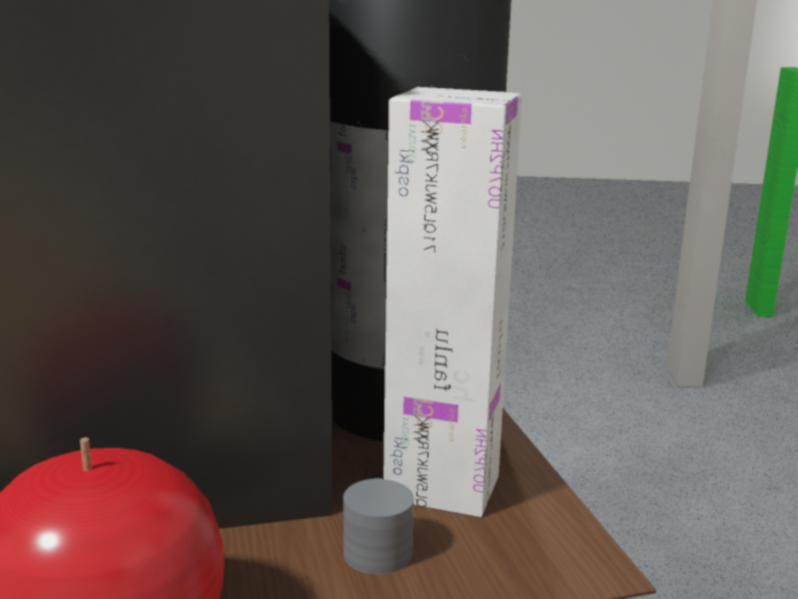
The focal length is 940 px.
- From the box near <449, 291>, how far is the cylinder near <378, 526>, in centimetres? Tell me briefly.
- Estimated: 9.6 cm.
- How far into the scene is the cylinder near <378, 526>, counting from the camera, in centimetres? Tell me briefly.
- Maybe 36.1 cm.
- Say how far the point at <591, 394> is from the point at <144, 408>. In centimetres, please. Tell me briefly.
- Close to 221.2 cm.
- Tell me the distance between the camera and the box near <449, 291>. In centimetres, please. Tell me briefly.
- Maybe 37.7 cm.
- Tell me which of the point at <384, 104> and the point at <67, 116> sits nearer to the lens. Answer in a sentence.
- The point at <67, 116> is nearer the lens.
